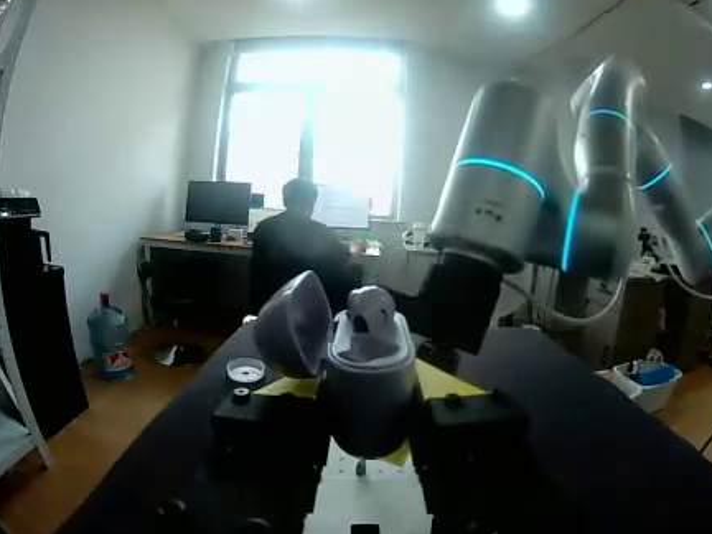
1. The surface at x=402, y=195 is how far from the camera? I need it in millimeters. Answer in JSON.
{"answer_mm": 2800}
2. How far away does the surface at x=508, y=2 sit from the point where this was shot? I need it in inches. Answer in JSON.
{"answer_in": 67.1}
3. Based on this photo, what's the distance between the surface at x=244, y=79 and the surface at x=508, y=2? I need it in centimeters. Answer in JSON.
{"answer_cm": 228.6}
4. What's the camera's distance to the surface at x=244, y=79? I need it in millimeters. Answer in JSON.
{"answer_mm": 2662}
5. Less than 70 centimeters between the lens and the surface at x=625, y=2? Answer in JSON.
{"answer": false}
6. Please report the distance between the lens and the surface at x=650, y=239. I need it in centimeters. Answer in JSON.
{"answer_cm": 198.0}
